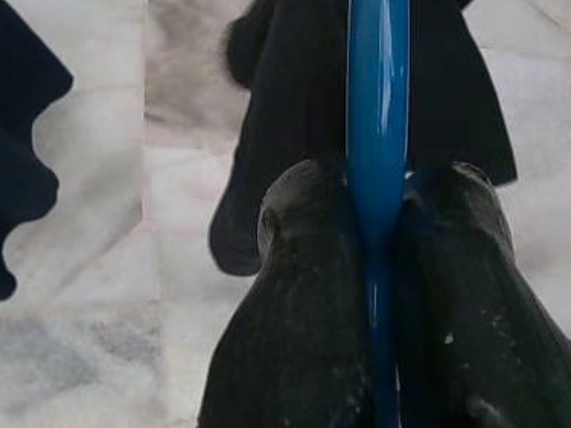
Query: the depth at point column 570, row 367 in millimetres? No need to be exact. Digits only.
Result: 59
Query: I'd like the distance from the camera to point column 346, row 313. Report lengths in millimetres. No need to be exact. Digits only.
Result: 63
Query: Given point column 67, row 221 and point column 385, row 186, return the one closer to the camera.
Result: point column 385, row 186
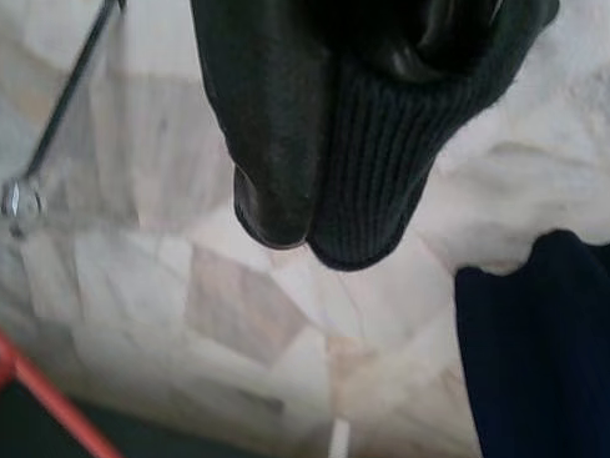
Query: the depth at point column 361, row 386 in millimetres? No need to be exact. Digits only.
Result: 1110
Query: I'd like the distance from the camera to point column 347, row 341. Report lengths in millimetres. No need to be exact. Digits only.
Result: 1045
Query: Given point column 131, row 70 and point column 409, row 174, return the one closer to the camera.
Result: point column 409, row 174
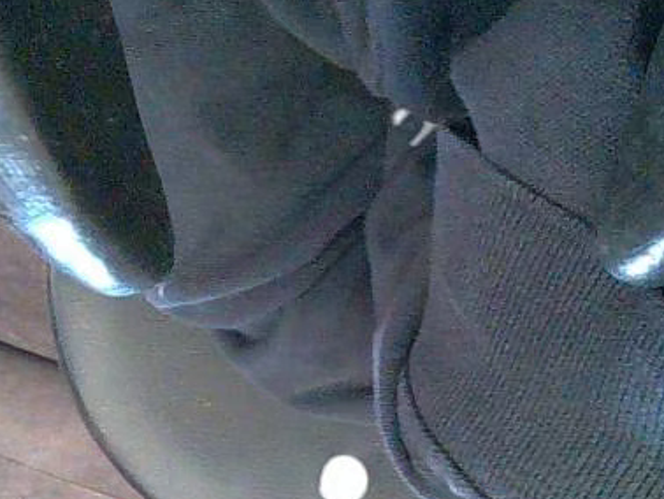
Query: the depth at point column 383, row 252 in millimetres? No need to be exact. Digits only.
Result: 198
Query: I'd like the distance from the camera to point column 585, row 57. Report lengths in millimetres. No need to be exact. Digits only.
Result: 108
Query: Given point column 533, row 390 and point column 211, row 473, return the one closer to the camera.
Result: point column 533, row 390
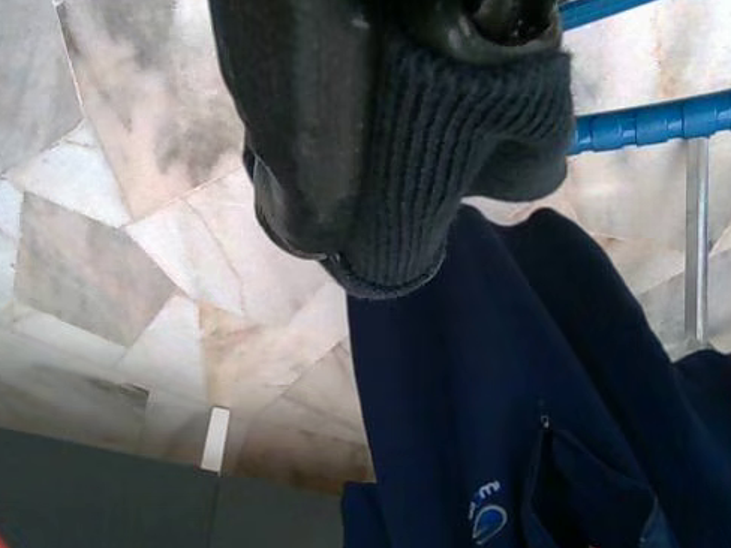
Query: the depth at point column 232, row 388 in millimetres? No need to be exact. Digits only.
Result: 1200
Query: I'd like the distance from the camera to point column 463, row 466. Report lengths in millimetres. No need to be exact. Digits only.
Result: 458
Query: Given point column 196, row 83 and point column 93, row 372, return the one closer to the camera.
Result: point column 196, row 83
